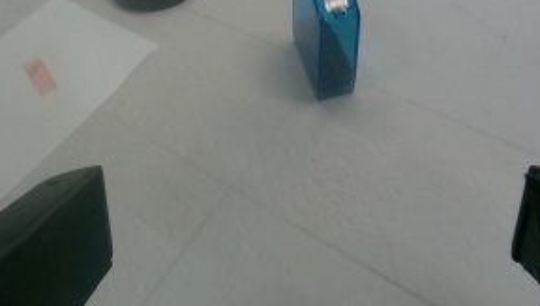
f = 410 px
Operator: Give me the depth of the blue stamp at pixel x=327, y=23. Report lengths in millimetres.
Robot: 181 millimetres
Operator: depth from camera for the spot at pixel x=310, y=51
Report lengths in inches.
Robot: 8.3 inches
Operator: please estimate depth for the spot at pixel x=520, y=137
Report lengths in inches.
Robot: 7.9 inches
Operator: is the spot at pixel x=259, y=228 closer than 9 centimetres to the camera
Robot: No
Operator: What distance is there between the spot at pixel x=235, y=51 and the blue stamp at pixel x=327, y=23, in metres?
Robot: 0.083 metres
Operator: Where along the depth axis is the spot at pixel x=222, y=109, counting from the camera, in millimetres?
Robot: 227 millimetres
